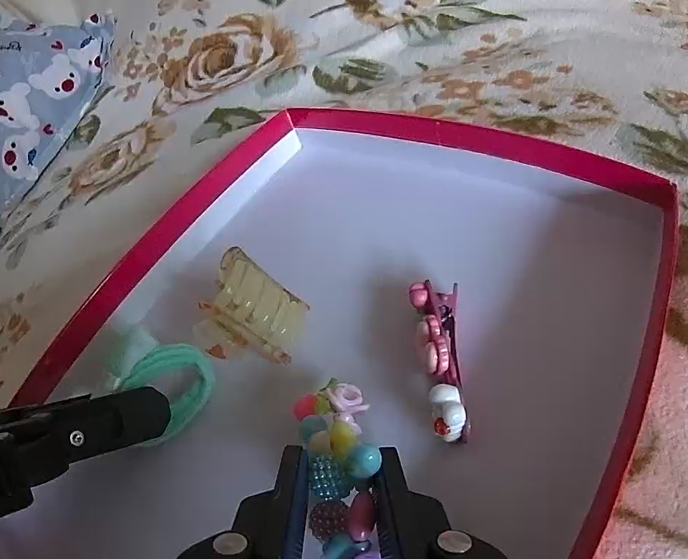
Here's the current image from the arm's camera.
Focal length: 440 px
* **pixel (438, 241) range from camera:** 18.4 centimeters
* **pixel (327, 545)-pixel (308, 261) closer to camera:** pixel (327, 545)
* **additional distance pixel (381, 149) beyond pixel (652, 456):** 12.3 centimeters
* **pixel (29, 380) z distance from camera:** 15.9 centimeters
* **pixel (622, 514) depth value:** 9.6 centimeters
